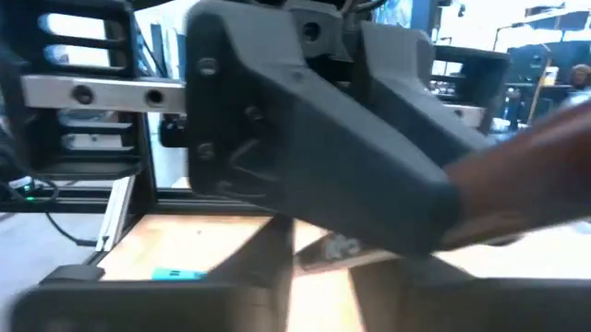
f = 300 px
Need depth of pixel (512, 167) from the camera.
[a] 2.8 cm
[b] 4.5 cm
[b] 4.5 cm
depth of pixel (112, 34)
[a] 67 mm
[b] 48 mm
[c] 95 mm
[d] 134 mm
[c] 95 mm
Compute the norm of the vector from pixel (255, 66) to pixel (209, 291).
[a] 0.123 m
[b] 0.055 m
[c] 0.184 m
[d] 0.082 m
[b] 0.055 m
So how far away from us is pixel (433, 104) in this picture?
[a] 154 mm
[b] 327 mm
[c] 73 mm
[c] 73 mm
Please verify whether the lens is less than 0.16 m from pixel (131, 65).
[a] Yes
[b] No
[a] Yes
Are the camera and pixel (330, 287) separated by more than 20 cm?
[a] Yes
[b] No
[a] Yes
